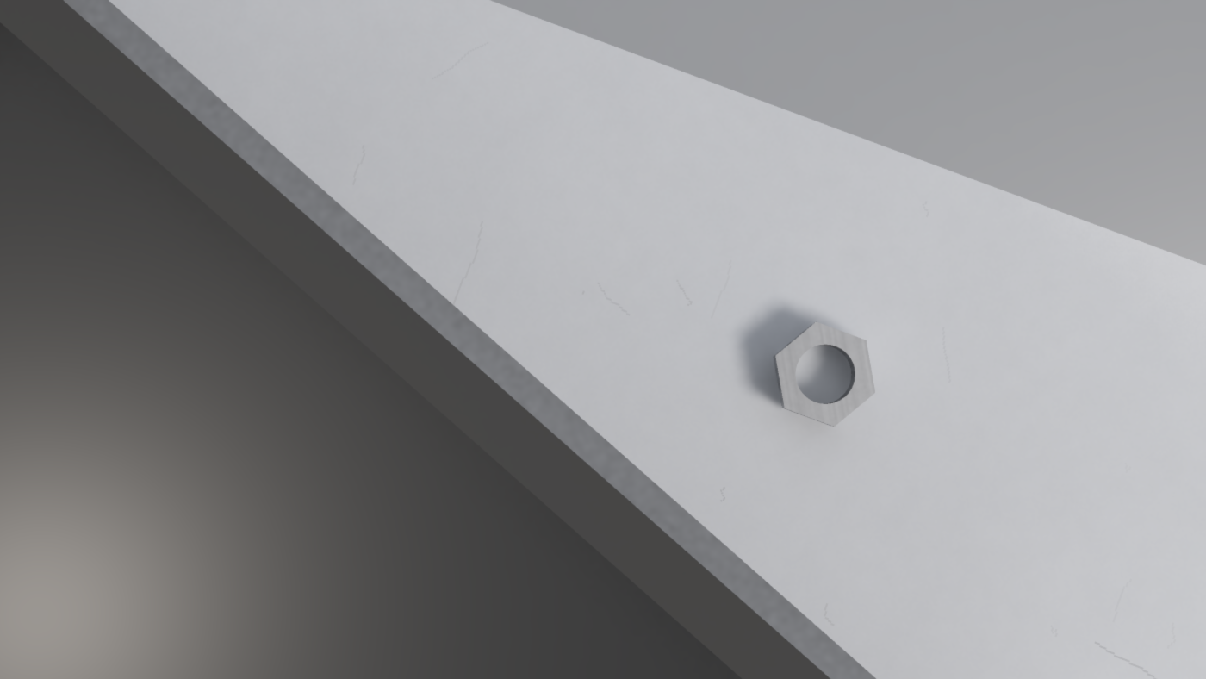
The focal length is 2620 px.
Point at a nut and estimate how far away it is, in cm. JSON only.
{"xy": [855, 360], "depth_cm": 45.5}
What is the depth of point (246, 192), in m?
0.295
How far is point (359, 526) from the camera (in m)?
0.461
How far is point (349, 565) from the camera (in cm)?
46.1
